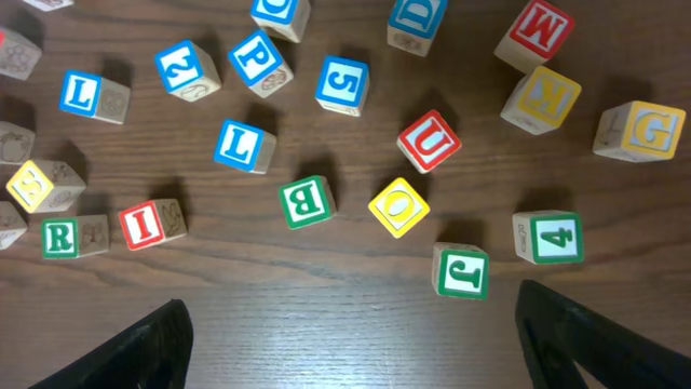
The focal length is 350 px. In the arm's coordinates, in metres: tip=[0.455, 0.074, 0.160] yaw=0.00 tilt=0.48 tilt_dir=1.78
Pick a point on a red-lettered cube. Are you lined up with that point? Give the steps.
Red-lettered cube: pixel (428, 142)
Spot straight below the gripper: (368, 249)
Offset right in the picture ~ 0.040 m
Offset up in the picture ~ 0.073 m
Picture right, in the arm's axes = (cos(yaw), sin(yaw)) = (cos(0.00), sin(0.00)) = (1.000, 0.000)
Picture up, in the arm's axes = (-sin(yaw), cos(yaw)) = (0.000, 1.000)
Move = offset right * picture right + offset up * picture up = 0.040 * (1.000, 0.000) + 0.073 * (0.000, 1.000) = (0.040, 0.073) m
Goal = tip + move = (0.455, 0.074) + (0.040, 0.073) = (0.495, 0.147) m
Length of the move = sqrt(0.040**2 + 0.073**2) = 0.083 m
Lined up (within 0.02 m)? 0.083 >= 0.02, so no
